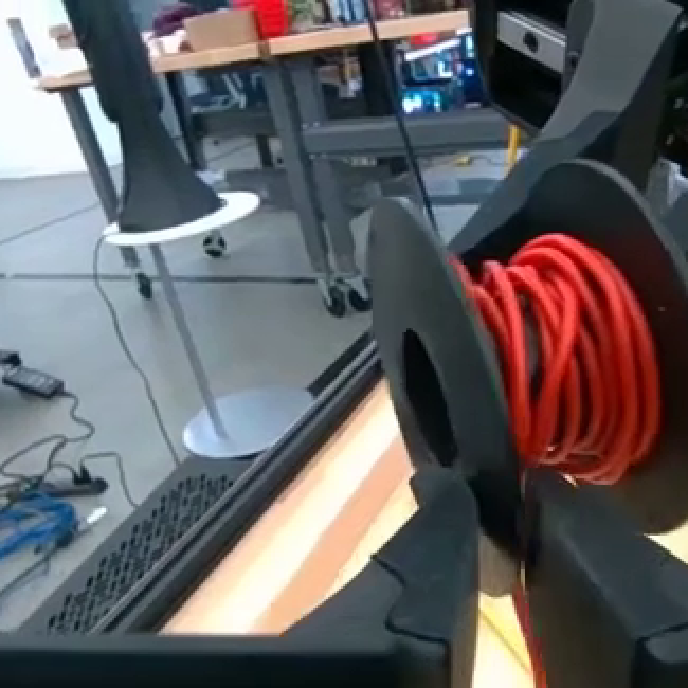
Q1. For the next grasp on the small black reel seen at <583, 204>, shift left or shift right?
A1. Going by the photo, right.

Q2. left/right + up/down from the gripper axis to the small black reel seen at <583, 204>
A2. It's 1.5cm to the right and 4.3cm up.

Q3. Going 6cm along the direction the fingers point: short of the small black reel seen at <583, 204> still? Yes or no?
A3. no

